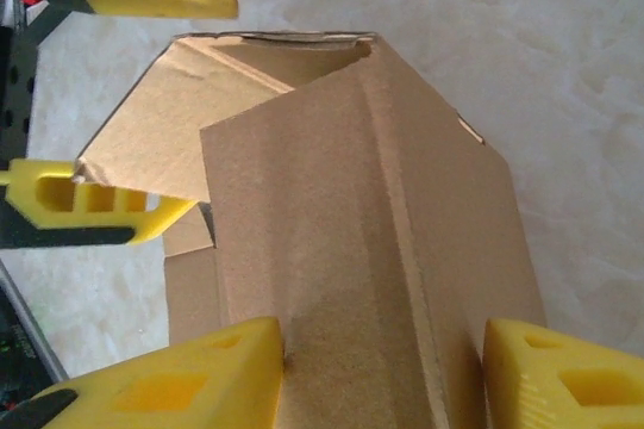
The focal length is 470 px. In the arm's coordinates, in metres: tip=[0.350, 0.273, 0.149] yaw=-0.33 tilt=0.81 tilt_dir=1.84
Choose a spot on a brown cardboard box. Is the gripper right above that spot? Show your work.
Brown cardboard box: at (366, 228)
Spot straight below the gripper: (384, 341)
Gap right in the image ≈ 0.005 m (measured in the arm's xy plane; from this camera angle, the point appears left of the landing spot)
Gap up in the image ≈ 0.022 m
Image right, in the arm's axes = (cos(yaw), sin(yaw)) = (cos(-0.33), sin(-0.33)) = (0.946, -0.324)
Image up, in the arm's axes = (-sin(yaw), cos(yaw)) = (0.324, 0.946)
Move = gap right × image right + gap up × image up = 0.005 × (0.946, -0.324) + 0.022 × (0.324, 0.946) = (0.012, 0.019) m
Target = tip + move = (0.350, 0.273) + (0.012, 0.019) = (0.362, 0.292) m
Length of the move = √(0.012² + 0.019²) = 0.022 m
Lined up (within 0.02 m)? 0.022 ≥ 0.02, so no
